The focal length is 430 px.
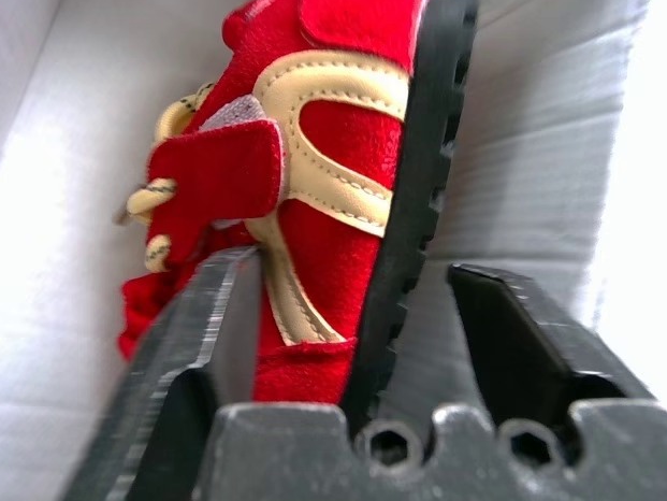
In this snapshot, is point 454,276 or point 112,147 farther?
point 112,147

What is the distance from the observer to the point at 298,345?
101 millimetres

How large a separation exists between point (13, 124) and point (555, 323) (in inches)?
9.87

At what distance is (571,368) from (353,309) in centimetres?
4.7

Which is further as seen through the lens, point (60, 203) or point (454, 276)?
point (60, 203)

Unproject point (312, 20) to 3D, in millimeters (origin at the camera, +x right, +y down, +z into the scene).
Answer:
(-5, -52, 95)

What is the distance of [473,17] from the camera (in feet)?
0.316

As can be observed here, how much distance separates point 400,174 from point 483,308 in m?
0.034

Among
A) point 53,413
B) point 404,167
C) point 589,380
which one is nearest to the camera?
point 589,380

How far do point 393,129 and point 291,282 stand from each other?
1.66 inches

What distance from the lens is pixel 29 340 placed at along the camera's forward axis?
7.45 inches

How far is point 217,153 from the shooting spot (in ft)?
0.361

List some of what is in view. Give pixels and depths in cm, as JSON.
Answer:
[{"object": "red shoe", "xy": [315, 198], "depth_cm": 9.8}]

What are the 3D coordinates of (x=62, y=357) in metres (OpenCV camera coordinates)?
(-0.121, 0.048, 0.187)

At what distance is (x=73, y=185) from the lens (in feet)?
0.653

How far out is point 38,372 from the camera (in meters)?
0.187

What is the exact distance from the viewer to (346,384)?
9.9 cm

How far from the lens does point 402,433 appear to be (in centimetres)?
6.0
